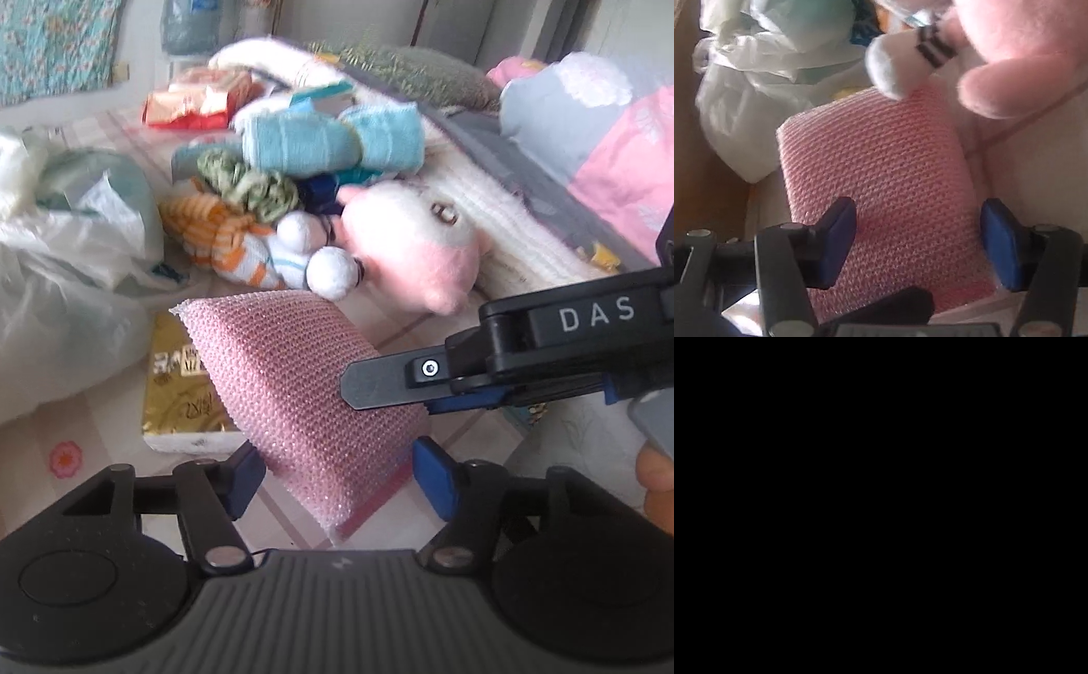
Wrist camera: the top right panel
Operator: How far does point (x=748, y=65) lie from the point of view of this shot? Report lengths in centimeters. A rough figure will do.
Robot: 25 cm.
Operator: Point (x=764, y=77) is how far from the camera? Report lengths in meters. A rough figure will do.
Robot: 0.26 m.
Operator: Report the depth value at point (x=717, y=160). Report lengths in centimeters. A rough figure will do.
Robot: 37 cm.
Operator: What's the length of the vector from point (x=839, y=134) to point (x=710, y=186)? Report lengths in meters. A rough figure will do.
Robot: 0.26 m.
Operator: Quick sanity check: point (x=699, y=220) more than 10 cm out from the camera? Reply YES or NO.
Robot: YES.
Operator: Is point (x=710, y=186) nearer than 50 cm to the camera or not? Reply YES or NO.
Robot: YES.
